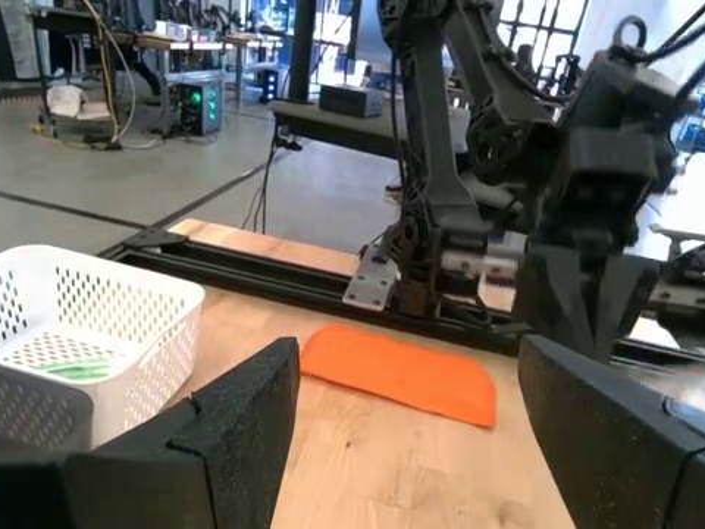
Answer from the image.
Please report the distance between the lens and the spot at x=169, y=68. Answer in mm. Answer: The depth is 4681 mm.
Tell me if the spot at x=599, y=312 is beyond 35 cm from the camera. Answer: Nope.
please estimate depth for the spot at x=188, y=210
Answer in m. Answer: That's 2.967 m.
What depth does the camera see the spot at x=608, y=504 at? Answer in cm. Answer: I'd say 7.2 cm.
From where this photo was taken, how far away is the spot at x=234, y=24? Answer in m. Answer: About 5.080 m.
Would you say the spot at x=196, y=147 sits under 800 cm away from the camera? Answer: Yep.
